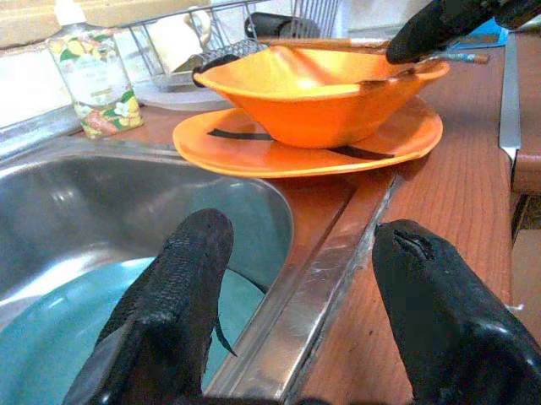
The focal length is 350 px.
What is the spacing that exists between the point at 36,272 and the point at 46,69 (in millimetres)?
283

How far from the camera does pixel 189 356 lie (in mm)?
66

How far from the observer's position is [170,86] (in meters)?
0.528

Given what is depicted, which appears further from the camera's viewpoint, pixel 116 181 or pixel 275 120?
pixel 116 181

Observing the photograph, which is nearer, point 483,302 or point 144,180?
point 483,302

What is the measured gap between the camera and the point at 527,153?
253 millimetres

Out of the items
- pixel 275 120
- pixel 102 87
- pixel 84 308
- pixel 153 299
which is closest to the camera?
pixel 153 299

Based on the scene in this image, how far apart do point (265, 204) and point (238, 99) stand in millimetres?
84

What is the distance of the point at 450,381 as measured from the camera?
2.49 inches

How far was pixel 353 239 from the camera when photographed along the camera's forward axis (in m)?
0.188

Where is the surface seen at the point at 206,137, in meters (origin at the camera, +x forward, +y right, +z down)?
(0.315, -0.061, -0.060)

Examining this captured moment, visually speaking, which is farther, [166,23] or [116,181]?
[166,23]

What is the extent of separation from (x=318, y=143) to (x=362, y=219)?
8.4 centimetres

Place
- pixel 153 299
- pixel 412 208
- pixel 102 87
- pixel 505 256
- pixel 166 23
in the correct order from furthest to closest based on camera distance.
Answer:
pixel 166 23 → pixel 102 87 → pixel 412 208 → pixel 505 256 → pixel 153 299

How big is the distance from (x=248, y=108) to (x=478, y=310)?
0.206 metres

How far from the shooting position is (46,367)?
274 millimetres

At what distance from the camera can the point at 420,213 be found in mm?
206

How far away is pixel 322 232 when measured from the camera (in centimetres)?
20.1

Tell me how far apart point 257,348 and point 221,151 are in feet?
0.595

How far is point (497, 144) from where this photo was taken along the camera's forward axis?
0.876 ft

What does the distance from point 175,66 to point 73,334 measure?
40.9 cm

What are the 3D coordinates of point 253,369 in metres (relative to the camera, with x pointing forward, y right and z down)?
(0.133, -0.008, 0.065)

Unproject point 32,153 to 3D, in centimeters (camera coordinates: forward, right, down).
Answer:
(40.8, -28.8, -6.0)
